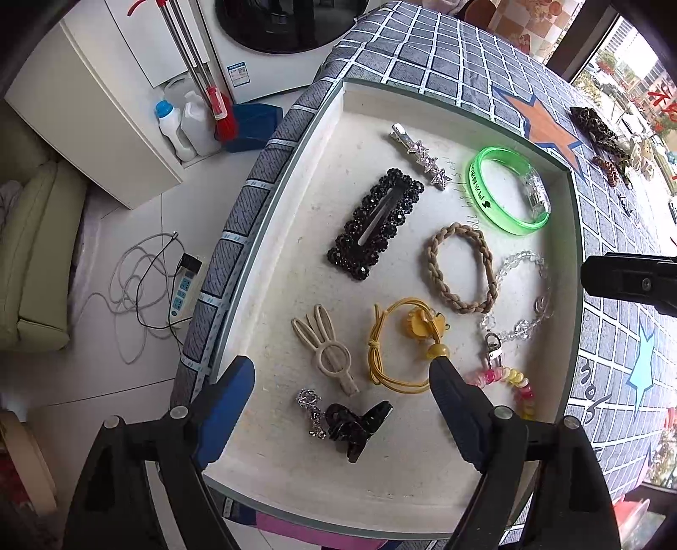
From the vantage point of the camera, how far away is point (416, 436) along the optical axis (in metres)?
0.138

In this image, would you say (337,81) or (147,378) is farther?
(147,378)

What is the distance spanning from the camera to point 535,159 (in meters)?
0.158

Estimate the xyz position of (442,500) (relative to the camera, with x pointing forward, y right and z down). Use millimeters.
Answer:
(129, 72, 149)

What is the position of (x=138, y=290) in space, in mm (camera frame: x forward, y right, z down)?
(712, -705, 3)

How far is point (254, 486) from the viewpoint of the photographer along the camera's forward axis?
118 millimetres

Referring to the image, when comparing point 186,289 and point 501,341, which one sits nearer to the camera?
point 501,341

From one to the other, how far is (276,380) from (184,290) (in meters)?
0.699

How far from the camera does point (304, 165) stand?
0.155m

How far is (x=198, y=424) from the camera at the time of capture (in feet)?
0.206

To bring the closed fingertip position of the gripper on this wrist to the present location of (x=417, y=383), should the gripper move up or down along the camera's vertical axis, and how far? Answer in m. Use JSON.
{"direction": "down", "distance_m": 0.020}

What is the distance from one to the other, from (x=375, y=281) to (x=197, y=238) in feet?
2.575

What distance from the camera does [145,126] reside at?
1.701ft

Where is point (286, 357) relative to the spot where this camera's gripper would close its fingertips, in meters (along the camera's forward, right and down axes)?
(0.018, -0.032, 0.006)

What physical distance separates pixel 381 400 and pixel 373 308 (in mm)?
55

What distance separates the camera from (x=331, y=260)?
0.512 ft

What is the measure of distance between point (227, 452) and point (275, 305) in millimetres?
106

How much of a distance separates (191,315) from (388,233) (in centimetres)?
71.8

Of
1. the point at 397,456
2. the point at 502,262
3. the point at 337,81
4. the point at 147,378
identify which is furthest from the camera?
the point at 147,378

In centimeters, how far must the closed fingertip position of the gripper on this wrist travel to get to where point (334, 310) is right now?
3.2

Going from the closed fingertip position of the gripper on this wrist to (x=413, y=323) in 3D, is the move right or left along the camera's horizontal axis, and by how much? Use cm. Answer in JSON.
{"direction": "right", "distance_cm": 4.2}

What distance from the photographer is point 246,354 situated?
0.485 ft

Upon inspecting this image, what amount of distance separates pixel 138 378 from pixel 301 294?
89.6 centimetres

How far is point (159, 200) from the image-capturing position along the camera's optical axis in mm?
781

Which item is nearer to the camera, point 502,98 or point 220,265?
point 220,265

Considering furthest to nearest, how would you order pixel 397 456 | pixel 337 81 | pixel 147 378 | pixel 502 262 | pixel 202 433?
pixel 147 378 > pixel 337 81 > pixel 502 262 > pixel 397 456 > pixel 202 433

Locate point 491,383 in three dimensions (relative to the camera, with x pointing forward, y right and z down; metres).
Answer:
(0.144, 0.100, 0.063)
